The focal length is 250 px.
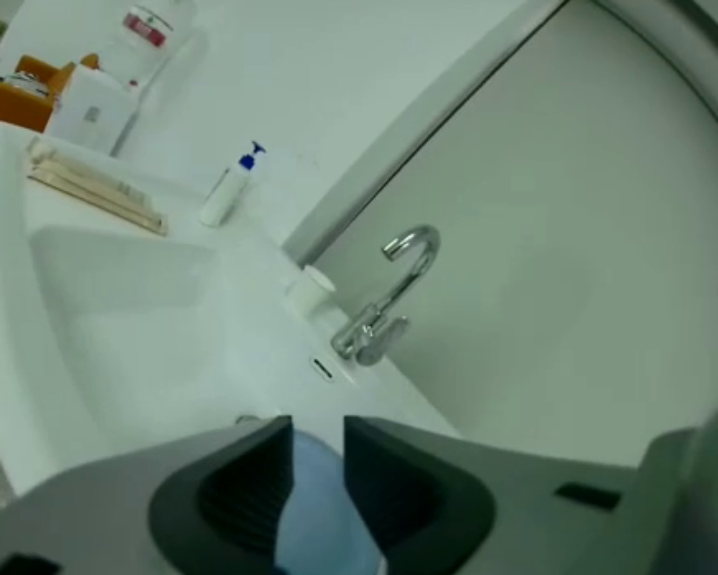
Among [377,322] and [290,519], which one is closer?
[290,519]

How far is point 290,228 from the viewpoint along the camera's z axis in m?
0.53

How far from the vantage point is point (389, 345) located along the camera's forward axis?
15.06 inches

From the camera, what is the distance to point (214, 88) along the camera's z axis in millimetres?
596

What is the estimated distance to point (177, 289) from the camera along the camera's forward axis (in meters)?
0.35

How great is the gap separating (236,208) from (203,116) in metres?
0.40

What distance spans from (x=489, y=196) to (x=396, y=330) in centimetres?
48.1

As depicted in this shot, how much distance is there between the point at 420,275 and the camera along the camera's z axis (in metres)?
0.42

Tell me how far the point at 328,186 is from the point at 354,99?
0.23 m

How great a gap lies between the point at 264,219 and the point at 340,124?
0.28m

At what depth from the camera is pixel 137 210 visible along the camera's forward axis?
0.903 ft

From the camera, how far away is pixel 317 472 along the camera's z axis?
0.34 metres

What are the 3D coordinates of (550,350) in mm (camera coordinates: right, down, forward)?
(505, 157, 572)

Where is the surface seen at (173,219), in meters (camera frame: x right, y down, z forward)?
(-0.317, -0.122, 0.353)

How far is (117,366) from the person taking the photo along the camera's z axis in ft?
0.70

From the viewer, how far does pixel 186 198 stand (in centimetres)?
43.8

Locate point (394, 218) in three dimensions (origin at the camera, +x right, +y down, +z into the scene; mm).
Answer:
(95, -182, 649)

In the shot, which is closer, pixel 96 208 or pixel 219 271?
pixel 96 208

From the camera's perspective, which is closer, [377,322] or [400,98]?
[377,322]

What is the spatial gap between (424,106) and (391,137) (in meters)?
0.12

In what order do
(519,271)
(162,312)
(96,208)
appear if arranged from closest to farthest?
1. (96,208)
2. (162,312)
3. (519,271)

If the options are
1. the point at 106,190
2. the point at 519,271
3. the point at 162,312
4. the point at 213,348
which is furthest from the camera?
the point at 519,271

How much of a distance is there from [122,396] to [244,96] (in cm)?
78.4
